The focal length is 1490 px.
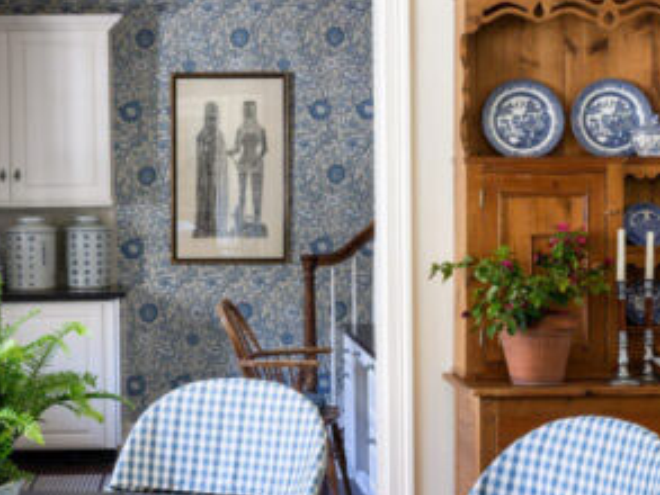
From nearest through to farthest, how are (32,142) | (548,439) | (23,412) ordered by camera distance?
(23,412), (548,439), (32,142)

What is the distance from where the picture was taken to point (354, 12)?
7221 millimetres

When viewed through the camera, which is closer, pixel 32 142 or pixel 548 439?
pixel 548 439

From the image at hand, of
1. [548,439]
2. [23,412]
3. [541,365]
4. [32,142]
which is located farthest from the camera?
[32,142]

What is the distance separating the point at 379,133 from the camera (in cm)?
434

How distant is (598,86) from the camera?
436 centimetres

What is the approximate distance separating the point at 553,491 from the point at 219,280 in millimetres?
4475

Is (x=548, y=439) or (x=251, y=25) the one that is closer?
(x=548, y=439)

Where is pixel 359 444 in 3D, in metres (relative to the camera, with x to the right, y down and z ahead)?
(0.12, 0.82, 6.24)

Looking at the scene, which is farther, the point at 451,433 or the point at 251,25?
the point at 251,25

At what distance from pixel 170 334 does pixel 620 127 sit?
135 inches

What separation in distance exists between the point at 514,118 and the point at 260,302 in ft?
10.3

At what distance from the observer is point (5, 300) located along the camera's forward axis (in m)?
6.95

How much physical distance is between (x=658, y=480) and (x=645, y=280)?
157 centimetres

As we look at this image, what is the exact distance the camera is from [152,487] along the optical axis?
3220 mm

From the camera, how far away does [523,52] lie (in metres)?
4.38

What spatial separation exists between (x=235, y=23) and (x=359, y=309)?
1.52 metres

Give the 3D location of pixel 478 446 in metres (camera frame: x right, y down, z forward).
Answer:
(0.39, 0.53, 4.05)

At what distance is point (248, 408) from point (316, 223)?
4087 millimetres

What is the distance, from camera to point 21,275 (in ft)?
23.1

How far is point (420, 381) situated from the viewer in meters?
4.36

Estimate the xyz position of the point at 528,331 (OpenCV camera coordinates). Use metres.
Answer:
(0.53, 0.23, 4.04)

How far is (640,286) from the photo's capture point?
417 cm
